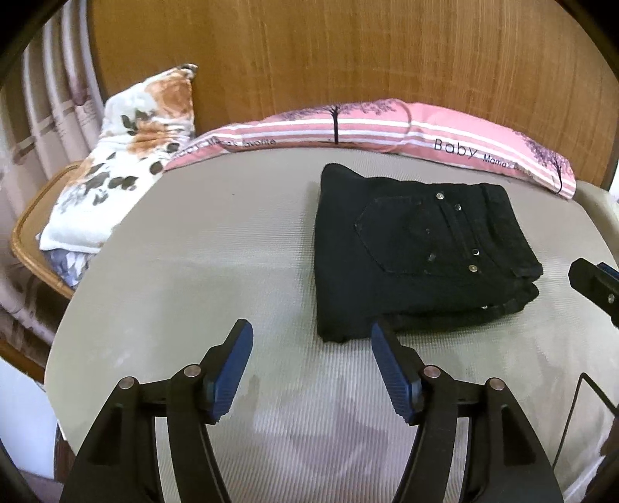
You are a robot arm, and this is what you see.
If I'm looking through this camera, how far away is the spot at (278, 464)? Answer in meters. 0.135 meters
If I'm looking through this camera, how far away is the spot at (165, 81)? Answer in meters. 0.420 meters
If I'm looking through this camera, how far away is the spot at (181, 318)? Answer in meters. 0.226 meters
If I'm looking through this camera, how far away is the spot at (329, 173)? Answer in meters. 0.296 meters
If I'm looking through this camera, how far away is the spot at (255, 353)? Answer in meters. 0.200 meters
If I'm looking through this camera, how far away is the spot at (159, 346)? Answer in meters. 0.204 meters
